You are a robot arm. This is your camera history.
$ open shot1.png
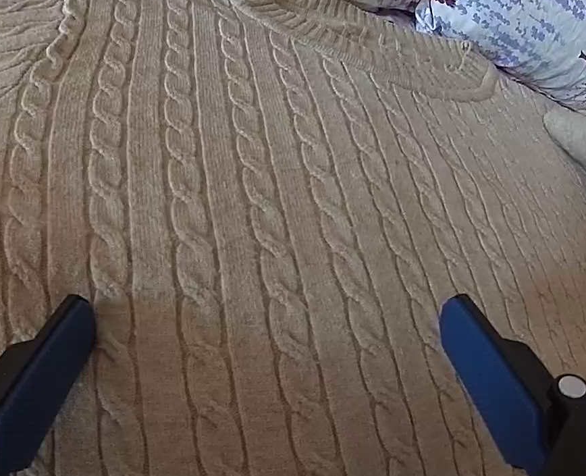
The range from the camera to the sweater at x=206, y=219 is 13.6 centimeters.
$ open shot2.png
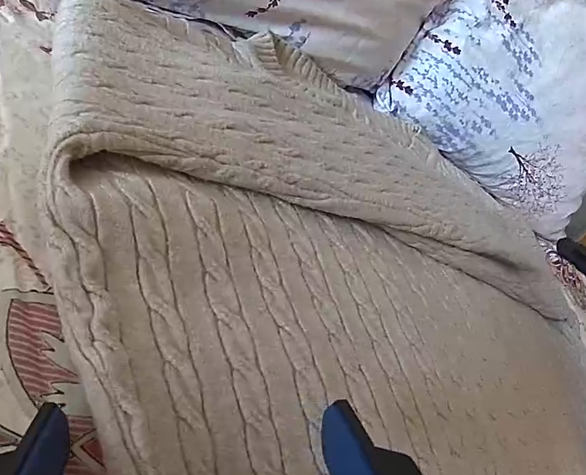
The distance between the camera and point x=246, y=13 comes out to 33.6 centimeters.
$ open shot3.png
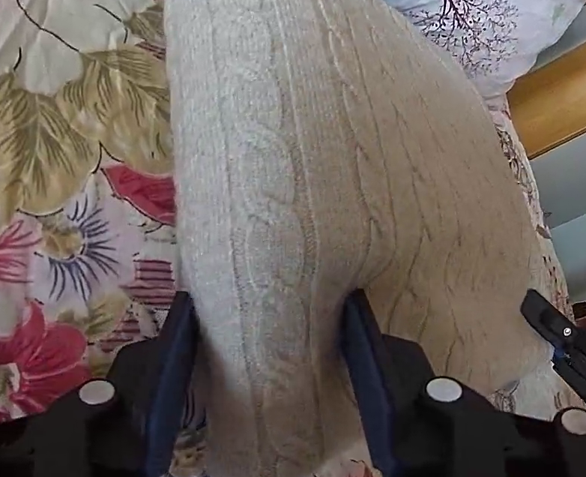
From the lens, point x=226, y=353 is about 9.9 centimeters away.
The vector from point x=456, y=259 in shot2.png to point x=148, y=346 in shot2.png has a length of 24.1 centimeters.
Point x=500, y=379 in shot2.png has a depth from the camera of 26.3 centimeters.
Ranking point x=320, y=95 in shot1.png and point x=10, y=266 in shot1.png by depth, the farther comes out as point x=320, y=95 in shot1.png.
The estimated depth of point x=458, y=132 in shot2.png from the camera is 46.6 centimeters.
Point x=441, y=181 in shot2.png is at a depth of 38.6 centimeters.
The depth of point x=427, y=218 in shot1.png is 17.9 centimeters.
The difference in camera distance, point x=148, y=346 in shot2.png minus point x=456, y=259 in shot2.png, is -18.2 centimeters.
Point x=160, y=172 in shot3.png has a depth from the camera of 12.9 centimeters.
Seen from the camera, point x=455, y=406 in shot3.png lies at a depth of 7.6 centimeters.
